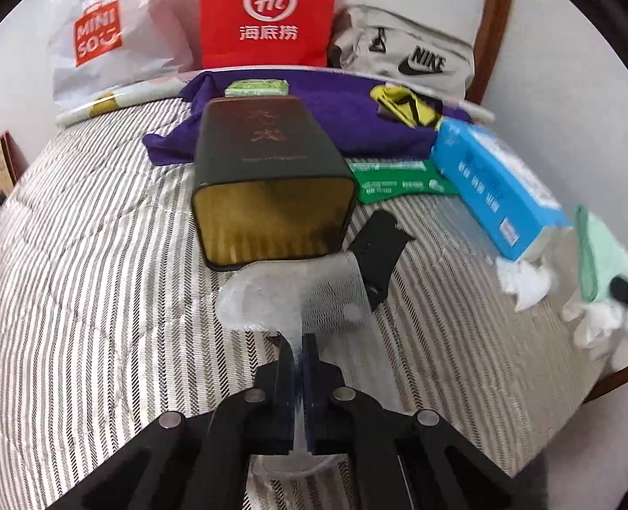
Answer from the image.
**Question:** What's the camera's distance to the spot located at column 381, row 249, in centimeters? Tell me briefly.
**Answer:** Depth: 18.0 cm.

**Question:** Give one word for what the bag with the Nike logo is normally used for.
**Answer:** Carrying

**Question:** Does pixel column 350, row 159 fall at a range of less than 15 cm from the camera?
**Answer:** no

**Question:** Pixel column 316, row 202: more than 21 cm from the lens or not?
**Answer:** no

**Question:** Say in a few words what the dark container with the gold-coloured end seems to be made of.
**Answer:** Painted metal

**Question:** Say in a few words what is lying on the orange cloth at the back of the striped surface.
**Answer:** The cloth is purple, not orange.

